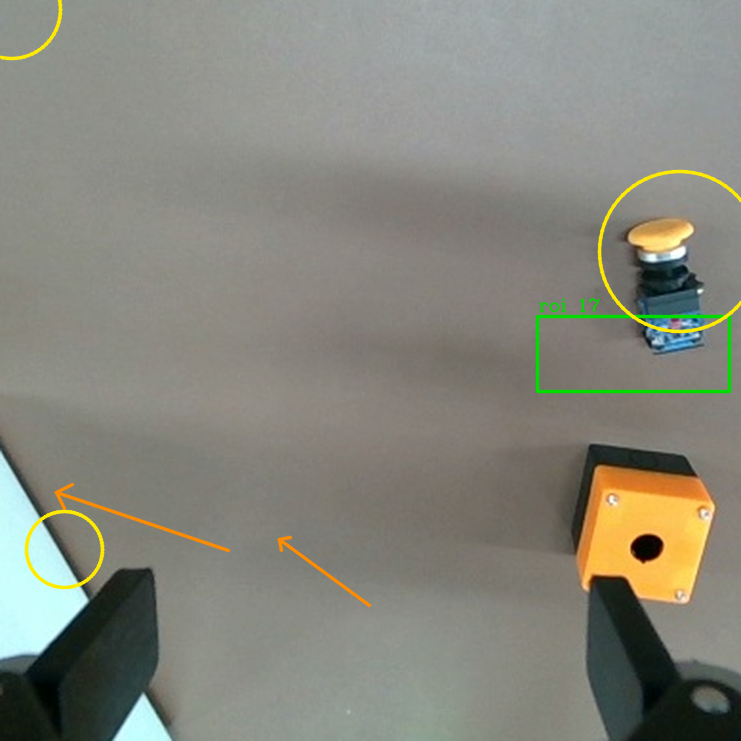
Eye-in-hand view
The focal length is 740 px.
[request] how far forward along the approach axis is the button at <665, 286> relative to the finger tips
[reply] 30.1 centimeters
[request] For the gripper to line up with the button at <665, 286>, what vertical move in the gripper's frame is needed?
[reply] Up 4.9 centimeters
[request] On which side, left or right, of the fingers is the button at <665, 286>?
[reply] Right
